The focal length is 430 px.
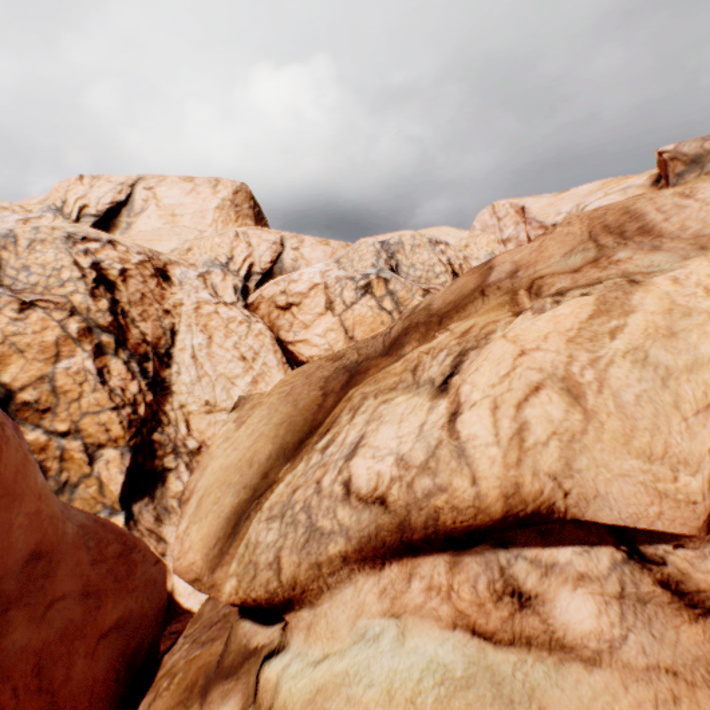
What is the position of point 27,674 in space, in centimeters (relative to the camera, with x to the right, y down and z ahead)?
(-448, 436, 645)

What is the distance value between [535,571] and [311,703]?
2.96m

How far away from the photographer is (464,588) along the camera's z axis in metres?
4.94

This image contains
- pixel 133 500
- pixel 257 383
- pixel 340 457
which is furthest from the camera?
pixel 257 383

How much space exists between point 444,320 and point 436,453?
14.5 ft

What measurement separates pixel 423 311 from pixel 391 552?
5007 millimetres

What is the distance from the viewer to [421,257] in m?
40.3

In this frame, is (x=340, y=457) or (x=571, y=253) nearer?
(x=340, y=457)

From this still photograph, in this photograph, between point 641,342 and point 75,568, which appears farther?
point 75,568

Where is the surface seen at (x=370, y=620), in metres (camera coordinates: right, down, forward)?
(0.21, 3.28, 5.55)

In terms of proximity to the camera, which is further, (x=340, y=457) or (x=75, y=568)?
(x=75, y=568)

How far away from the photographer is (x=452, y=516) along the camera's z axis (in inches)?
177

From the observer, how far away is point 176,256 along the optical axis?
35929 mm

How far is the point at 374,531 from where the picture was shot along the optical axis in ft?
17.3

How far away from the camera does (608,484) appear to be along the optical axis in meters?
3.91

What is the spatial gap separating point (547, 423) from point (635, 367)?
3.83 feet

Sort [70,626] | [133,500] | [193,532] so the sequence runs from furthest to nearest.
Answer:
[133,500], [70,626], [193,532]

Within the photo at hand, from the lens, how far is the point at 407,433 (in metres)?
5.14

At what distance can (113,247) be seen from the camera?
1150 inches

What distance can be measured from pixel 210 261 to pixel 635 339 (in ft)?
123

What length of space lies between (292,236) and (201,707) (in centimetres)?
4003

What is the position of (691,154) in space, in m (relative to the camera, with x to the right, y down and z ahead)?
(25.90, -15.40, 30.65)

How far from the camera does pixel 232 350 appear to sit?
33.2m
